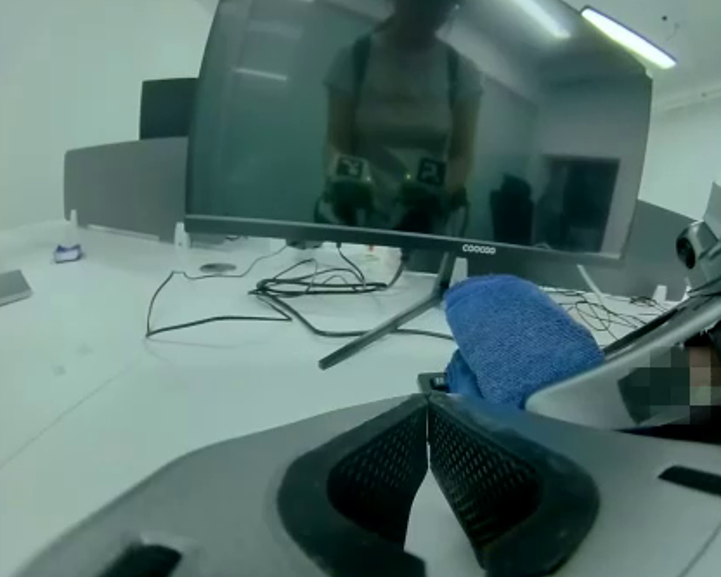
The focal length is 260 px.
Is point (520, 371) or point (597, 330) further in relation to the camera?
point (597, 330)

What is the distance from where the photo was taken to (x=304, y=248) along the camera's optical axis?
58.8 centimetres

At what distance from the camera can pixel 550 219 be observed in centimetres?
26.8

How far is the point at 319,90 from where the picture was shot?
200mm

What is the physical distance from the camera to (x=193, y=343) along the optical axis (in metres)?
0.250

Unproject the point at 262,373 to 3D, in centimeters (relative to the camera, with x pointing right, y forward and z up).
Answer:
(-8.6, 22.5, -7.3)

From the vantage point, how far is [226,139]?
0.210 meters

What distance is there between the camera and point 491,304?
13.7cm

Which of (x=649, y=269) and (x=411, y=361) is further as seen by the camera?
(x=649, y=269)

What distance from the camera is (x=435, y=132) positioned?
22.2 cm

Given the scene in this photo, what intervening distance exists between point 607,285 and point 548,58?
509 millimetres

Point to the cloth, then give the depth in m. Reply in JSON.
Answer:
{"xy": [520, 337], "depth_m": 0.116}

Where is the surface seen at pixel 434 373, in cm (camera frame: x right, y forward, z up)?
(6.5, 23.0, -7.9)

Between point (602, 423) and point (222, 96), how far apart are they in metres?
0.335

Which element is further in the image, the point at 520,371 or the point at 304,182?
the point at 304,182

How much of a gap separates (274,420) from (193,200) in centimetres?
20.4

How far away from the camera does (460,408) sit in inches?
3.63

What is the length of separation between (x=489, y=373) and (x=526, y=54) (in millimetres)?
332
